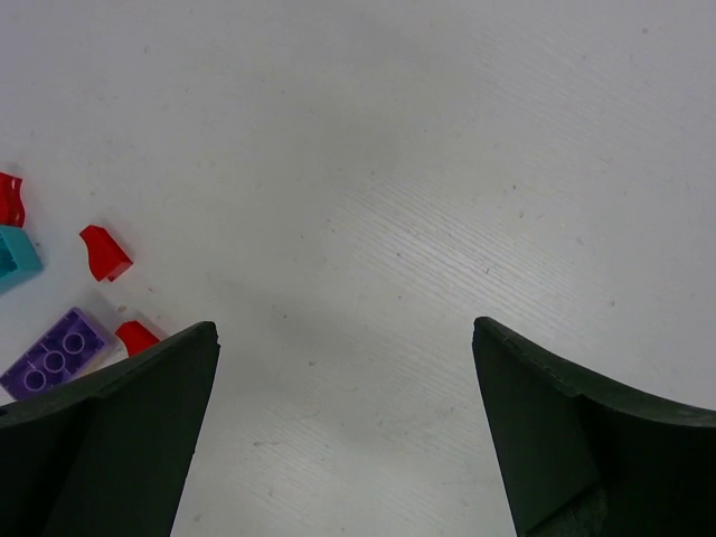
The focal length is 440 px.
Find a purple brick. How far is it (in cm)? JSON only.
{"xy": [73, 341], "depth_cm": 26.8}
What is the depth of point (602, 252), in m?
0.29
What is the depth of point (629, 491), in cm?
6.4
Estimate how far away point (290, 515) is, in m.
0.28
